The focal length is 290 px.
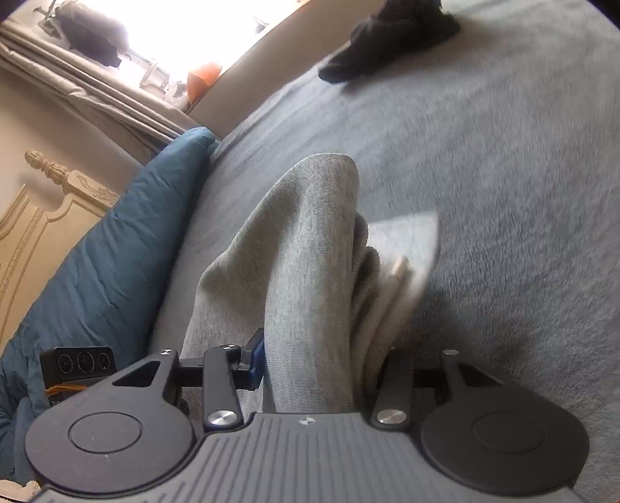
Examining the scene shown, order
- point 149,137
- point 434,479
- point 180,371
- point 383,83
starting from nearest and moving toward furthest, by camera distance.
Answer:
1. point 434,479
2. point 180,371
3. point 383,83
4. point 149,137

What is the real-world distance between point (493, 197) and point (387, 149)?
0.161 m

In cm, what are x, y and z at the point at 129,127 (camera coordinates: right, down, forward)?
(-92.3, -71.1, 113.1)

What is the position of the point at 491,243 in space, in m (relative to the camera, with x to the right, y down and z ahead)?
(0.148, -0.017, 0.198)

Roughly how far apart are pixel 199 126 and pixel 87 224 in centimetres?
82.2

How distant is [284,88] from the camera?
28.66 inches

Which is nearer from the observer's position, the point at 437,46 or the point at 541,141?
the point at 541,141

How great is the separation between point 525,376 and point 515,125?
0.790 feet

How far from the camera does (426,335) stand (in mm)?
208

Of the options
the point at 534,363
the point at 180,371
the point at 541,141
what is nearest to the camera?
the point at 180,371

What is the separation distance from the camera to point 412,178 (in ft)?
0.927

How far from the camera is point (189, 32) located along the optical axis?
1.411m

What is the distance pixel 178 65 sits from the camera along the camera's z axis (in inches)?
62.43

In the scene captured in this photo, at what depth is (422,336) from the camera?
0.210m

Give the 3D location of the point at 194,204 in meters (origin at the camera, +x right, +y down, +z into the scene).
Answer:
(-0.330, -0.175, 0.766)

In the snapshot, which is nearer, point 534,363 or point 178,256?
point 534,363

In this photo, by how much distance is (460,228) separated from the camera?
0.731 ft

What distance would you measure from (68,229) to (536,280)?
1431 millimetres

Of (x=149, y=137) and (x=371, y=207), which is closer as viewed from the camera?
(x=371, y=207)

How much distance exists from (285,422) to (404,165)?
0.305m

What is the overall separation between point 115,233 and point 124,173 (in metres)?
0.896

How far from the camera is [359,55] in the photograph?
1.355ft

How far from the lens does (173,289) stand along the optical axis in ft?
1.997
